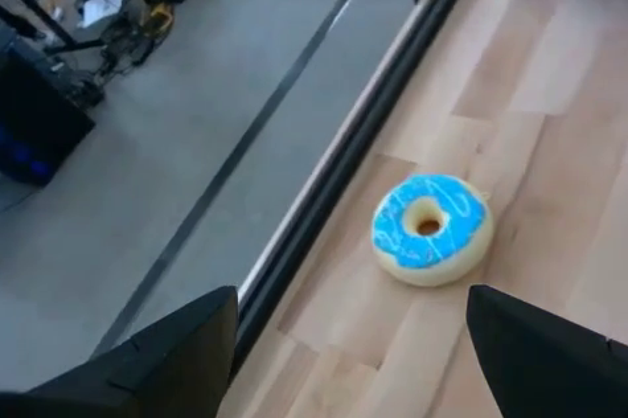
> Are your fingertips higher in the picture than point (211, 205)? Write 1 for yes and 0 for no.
0.
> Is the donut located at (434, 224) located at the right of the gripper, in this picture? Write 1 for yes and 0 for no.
1
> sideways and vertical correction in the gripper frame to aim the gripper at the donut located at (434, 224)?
Right: 0.075 metres / down: 0.049 metres.
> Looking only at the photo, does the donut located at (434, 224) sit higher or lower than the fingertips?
Higher.
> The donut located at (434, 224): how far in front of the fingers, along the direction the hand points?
~0.195 metres.
